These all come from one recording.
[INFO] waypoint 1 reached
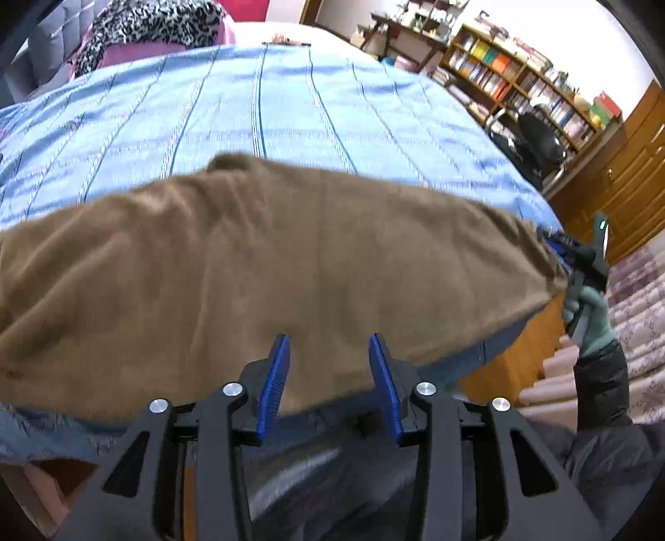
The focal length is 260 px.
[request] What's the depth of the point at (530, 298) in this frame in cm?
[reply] 30.7
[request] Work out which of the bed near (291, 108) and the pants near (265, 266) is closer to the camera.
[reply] pants
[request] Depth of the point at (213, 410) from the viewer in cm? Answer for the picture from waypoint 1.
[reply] 6.4
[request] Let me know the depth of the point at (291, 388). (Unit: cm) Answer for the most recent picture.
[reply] 18.0
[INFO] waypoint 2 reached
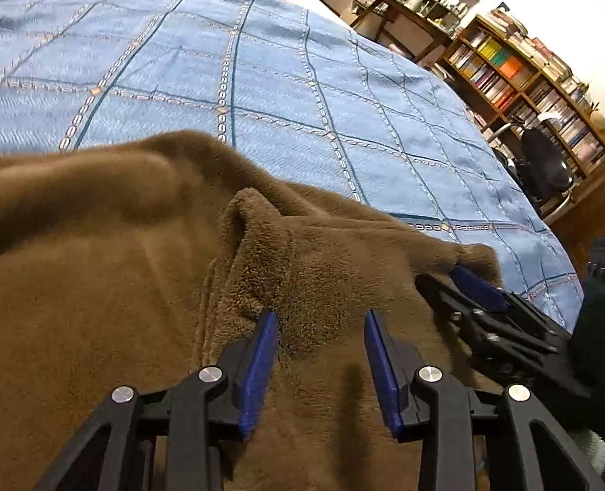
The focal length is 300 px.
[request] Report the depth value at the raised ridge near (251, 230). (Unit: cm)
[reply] 13.4
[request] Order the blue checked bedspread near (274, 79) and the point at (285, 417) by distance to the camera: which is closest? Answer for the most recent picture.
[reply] point at (285, 417)
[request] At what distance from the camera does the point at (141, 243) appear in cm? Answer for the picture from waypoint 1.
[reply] 18.1
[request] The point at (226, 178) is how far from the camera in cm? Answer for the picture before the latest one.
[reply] 22.7
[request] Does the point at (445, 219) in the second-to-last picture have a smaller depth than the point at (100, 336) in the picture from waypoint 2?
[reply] no
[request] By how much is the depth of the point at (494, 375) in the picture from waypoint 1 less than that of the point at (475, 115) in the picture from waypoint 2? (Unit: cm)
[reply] 96.0
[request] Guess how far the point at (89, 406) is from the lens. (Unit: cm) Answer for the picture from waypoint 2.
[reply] 9.7
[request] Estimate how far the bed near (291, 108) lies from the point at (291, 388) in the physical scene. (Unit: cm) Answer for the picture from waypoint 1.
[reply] 46.1
